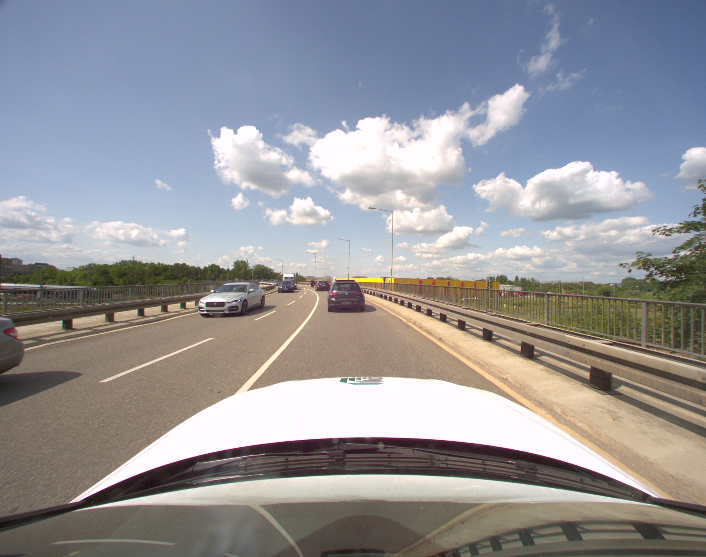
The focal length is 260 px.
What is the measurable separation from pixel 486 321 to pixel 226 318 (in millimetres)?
9516

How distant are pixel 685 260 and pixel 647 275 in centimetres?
98

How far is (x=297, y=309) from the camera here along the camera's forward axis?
44.1ft

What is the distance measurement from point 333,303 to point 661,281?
1160 cm

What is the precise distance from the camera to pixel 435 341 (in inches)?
248

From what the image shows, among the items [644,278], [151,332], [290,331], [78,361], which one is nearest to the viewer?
[78,361]

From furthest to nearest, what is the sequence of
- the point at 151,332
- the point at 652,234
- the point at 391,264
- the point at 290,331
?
the point at 391,264
the point at 652,234
the point at 151,332
the point at 290,331

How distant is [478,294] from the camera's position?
1155cm

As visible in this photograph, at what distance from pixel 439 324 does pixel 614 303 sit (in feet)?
13.0

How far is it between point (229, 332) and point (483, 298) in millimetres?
9706

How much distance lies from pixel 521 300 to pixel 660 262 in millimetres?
4900

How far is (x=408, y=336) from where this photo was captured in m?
6.84

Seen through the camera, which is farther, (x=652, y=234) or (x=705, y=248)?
(x=652, y=234)

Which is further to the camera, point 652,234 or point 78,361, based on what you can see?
point 652,234

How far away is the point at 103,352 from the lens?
18.8 feet

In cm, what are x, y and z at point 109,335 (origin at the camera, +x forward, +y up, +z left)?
(765, -167, 719)

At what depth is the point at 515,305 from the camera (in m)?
9.12

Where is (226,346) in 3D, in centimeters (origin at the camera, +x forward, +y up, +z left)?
(612, -158, 305)

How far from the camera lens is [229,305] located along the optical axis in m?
11.1

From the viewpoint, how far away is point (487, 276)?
958 inches

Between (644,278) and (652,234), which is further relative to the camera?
(652,234)

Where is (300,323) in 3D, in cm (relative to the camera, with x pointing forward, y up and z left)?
(908, -158, 198)

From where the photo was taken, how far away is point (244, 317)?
10686 mm
